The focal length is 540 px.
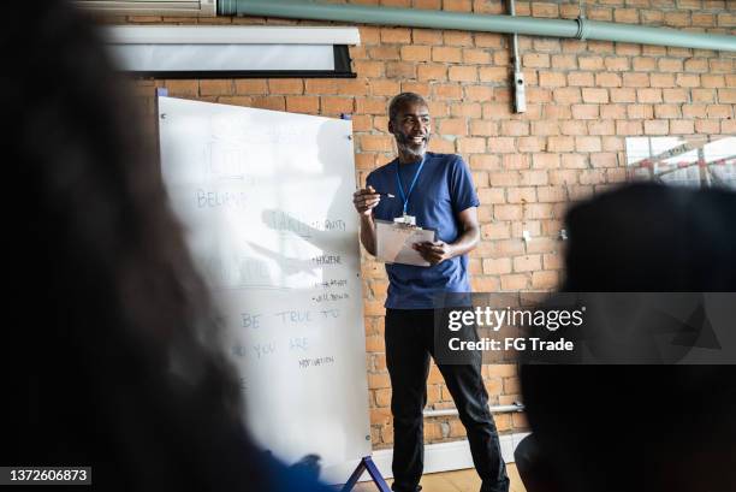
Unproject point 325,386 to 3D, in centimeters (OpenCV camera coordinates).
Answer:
(-19, 64, 244)

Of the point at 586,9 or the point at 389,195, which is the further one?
the point at 586,9

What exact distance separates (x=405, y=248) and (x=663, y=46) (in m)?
2.42

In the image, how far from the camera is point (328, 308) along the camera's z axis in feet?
8.09

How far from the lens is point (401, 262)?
2.24 metres

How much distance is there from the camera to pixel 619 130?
3.28m

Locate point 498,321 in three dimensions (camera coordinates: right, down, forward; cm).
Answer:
(59, 34, 244)

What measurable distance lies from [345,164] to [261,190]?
0.44 m

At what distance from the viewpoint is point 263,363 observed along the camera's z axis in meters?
2.31

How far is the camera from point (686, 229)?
53 centimetres

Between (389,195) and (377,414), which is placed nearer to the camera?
(389,195)

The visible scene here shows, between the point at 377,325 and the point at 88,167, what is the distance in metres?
2.68

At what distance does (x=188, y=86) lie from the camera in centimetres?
273

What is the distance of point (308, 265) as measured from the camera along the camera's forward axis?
2432 millimetres

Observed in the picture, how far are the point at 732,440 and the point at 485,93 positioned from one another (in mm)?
2723

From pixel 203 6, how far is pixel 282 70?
48 centimetres

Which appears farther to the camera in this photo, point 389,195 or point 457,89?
point 457,89

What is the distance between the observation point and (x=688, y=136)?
3342 mm

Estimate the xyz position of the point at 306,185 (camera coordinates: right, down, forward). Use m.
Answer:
(-0.28, -0.28, 2.47)

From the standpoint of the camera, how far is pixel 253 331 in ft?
7.53

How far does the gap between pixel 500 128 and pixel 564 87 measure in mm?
509

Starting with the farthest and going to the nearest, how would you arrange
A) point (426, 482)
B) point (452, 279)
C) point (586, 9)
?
point (586, 9), point (426, 482), point (452, 279)

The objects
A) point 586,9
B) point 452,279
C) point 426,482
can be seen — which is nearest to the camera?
point 452,279
